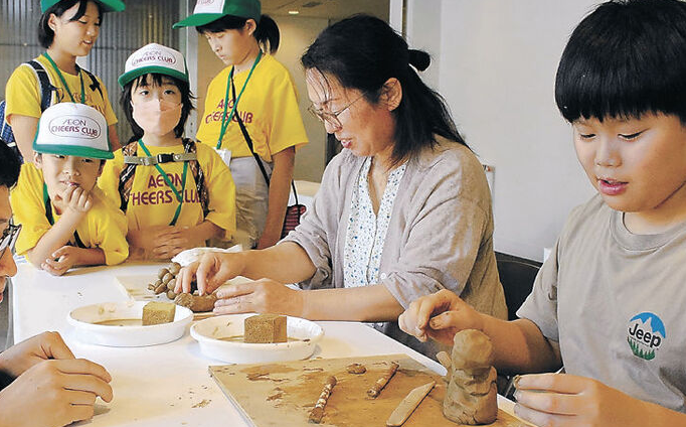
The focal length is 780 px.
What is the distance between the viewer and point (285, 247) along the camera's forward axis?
8.09 ft

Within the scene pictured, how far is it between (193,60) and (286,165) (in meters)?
2.55

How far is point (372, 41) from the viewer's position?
2.10m

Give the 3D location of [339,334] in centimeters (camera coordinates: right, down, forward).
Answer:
(-1, 29, 187)

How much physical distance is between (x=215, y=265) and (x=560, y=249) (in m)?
0.98

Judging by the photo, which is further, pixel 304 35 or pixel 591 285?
pixel 304 35

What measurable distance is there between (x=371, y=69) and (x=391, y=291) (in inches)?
23.2

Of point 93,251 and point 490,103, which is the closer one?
point 93,251

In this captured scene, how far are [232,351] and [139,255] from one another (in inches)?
56.8

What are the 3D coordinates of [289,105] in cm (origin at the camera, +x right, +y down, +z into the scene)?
(-25, -50, 361)

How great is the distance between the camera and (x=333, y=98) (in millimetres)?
2126

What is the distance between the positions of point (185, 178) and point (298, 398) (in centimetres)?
182

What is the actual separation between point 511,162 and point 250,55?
2729 millimetres

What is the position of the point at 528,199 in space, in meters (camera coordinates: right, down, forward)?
(1.31, -0.09, 5.57)

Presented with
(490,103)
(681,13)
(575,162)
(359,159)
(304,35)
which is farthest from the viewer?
(304,35)

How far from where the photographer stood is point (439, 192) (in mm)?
2059

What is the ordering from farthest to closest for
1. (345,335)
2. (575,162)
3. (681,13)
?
(575,162)
(345,335)
(681,13)

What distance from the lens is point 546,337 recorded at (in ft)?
5.63

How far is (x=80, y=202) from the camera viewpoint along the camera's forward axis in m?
2.56

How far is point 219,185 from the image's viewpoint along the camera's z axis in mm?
3107

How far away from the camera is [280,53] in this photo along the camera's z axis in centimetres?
1156

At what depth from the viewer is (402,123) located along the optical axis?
218cm

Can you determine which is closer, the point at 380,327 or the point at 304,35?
the point at 380,327
